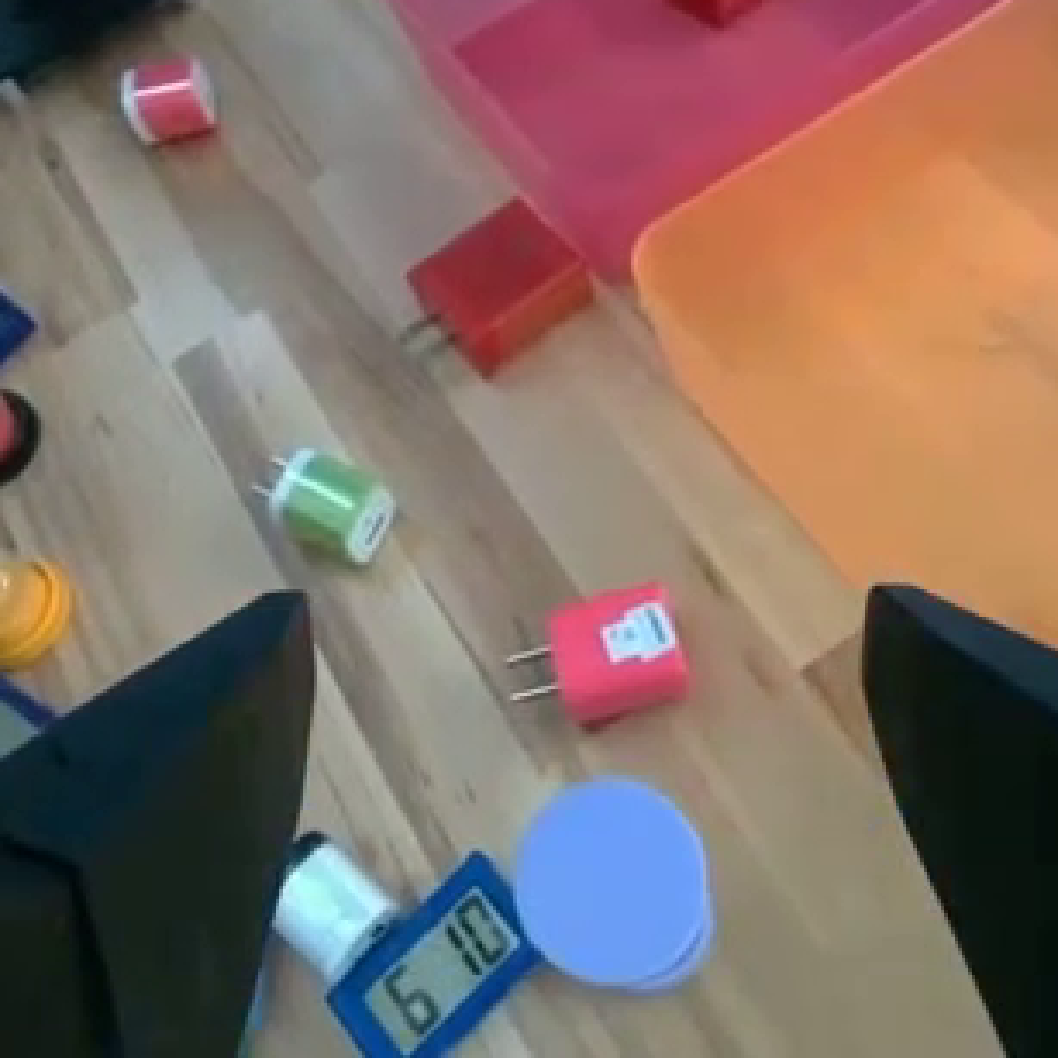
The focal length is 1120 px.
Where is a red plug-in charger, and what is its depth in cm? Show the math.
Position in the image: (615, 656)
Edge pixels: (575, 603), (611, 718)
Apparent size = sqrt((611 - 575)^2 + (718 - 603)^2) = 121 px
Real size ≈ 3.7 cm
Distance = focal length * real size / apparent size = 1120 * 3.7 / 121 = 34.2 cm
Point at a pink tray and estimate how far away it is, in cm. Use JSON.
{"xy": [625, 98], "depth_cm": 48.9}
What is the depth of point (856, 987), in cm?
31.6
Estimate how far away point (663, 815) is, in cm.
25.4
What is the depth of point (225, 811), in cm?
8.0
